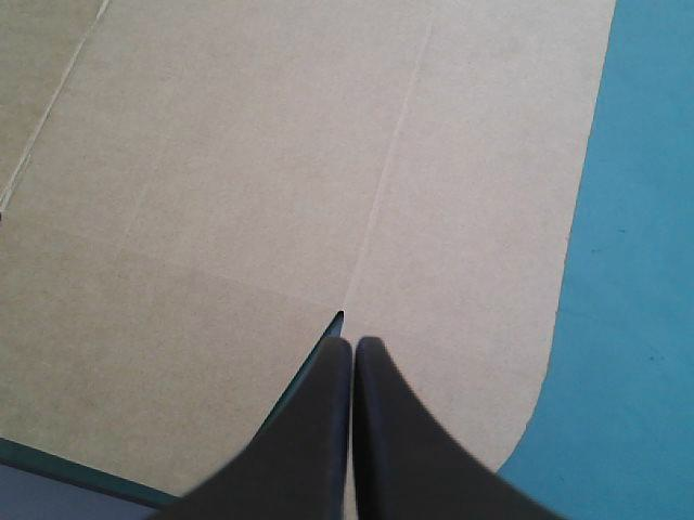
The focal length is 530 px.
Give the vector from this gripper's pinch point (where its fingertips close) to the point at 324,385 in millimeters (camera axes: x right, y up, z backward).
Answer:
(-5, 6, 27)

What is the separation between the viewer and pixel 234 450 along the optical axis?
244mm

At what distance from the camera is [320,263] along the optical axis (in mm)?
271

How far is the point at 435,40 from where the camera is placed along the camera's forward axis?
1.010 ft

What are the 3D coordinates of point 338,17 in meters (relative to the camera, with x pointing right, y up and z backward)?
(-0.004, 0.126, -0.312)

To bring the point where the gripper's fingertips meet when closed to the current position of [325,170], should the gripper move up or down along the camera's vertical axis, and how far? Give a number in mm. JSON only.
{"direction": "up", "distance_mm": 66}

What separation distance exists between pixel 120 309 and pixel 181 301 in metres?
0.029

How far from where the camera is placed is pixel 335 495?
64 millimetres

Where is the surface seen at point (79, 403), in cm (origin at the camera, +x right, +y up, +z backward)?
(-12.3, -7.8, -25.0)

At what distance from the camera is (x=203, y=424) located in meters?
0.248

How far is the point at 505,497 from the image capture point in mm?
64

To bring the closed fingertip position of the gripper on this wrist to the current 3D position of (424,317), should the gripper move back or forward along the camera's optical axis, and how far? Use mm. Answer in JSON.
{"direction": "forward", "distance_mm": 141}

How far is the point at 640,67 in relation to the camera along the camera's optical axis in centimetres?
30.2

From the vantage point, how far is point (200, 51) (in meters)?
0.306

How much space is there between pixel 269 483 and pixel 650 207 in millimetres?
275

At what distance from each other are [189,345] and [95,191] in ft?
0.317

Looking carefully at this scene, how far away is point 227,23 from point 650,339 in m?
0.281

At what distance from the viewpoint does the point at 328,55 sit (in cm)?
30.5

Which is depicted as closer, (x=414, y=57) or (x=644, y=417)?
(x=644, y=417)

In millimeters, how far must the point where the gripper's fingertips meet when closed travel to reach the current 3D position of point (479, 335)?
154

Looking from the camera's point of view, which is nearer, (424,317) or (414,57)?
(424,317)

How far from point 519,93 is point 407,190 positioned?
0.086 metres

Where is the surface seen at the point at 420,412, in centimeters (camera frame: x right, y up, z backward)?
(1.2, -2.9, -8.7)

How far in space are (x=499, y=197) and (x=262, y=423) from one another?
163 millimetres
